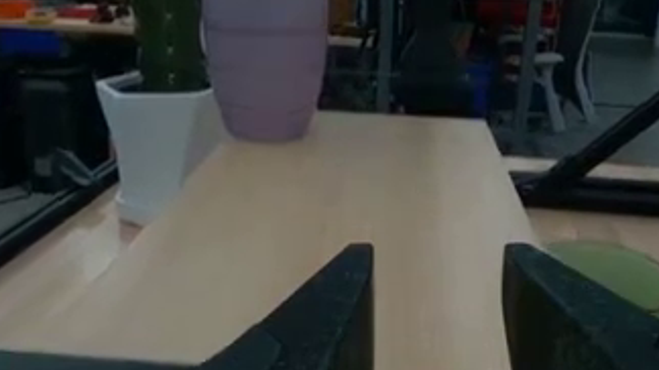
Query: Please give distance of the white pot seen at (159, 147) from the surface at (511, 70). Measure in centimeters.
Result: Approx. 256.6 centimeters
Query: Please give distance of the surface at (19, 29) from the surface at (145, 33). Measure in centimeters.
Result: Approx. 303.9 centimeters
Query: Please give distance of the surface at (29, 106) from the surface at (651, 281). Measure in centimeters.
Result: Approx. 320.0 centimeters
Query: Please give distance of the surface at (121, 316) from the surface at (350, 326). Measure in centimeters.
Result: Approx. 19.1 centimeters
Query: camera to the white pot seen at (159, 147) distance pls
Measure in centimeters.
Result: Approx. 66.1 centimeters
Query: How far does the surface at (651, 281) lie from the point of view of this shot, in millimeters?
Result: Approx. 382 millimeters
